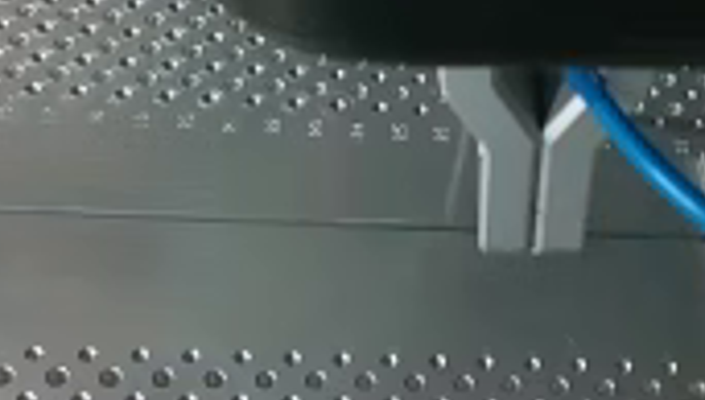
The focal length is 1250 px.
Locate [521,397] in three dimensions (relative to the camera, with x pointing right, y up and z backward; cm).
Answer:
(6.9, -8.0, -50.8)

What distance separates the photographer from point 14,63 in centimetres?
59.6

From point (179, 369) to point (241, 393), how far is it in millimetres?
27

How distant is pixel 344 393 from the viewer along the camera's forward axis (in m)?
0.504

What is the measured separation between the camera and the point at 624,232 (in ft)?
1.861

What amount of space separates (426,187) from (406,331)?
0.079 metres

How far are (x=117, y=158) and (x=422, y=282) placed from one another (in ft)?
0.484

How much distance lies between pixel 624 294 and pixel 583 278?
0.063 ft

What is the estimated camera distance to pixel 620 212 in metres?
0.574

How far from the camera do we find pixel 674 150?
0.601 metres

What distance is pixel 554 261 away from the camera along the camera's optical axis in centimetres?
55.3

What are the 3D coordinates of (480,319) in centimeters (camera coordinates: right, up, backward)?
(5.4, -5.1, -53.1)

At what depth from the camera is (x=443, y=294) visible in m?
0.537

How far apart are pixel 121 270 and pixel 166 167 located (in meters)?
0.058

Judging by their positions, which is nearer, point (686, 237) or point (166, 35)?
point (686, 237)

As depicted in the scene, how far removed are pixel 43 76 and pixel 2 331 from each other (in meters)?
0.138

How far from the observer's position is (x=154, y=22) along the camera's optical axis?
62.2 cm

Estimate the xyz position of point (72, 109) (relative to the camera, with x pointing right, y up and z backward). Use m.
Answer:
(-0.128, 0.042, -0.582)

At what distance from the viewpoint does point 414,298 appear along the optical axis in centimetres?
53.5
